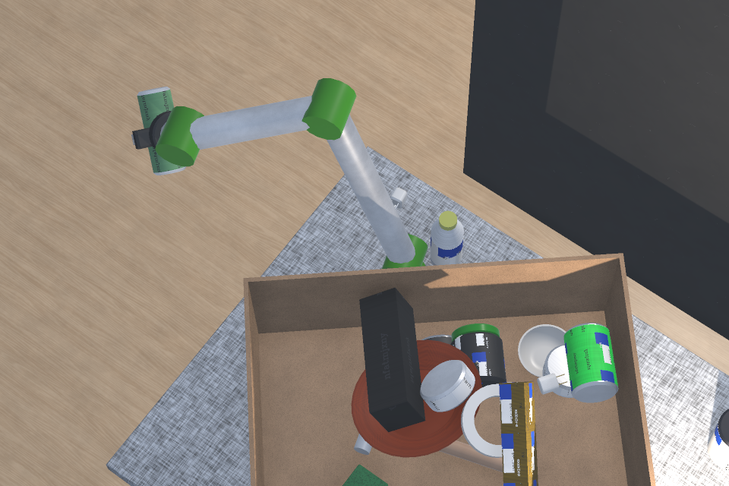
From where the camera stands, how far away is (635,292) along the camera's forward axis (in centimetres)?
361.5

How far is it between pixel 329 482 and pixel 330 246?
42.4 cm

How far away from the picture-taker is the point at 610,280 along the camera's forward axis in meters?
2.76

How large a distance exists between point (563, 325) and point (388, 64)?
1.17 meters

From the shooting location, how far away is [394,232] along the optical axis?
2709 mm

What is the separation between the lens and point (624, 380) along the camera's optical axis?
2.71 meters

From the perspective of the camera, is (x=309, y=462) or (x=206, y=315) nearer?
(x=309, y=462)

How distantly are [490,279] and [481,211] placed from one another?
0.99 m

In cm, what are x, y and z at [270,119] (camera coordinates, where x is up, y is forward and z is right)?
(17.7, 243.4, -13.4)

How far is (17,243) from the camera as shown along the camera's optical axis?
12.115 feet

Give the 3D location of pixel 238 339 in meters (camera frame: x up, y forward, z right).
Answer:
(-0.162, 2.871, -0.213)

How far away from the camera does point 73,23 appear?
154.66 inches

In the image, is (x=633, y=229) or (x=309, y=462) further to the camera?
(x=633, y=229)

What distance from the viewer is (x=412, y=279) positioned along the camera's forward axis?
2705 mm

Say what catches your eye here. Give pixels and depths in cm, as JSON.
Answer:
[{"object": "can", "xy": [447, 386], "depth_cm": 262.3}]

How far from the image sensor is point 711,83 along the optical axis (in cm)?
284.4

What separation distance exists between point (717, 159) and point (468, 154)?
0.75 meters

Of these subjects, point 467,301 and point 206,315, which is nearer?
point 467,301
